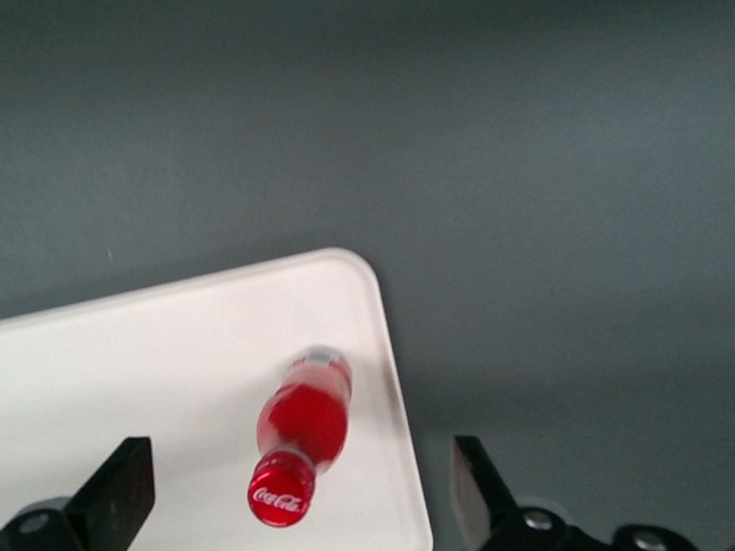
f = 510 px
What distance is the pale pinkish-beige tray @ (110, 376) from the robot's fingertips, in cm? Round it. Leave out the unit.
25
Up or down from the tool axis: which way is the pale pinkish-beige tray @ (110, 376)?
down
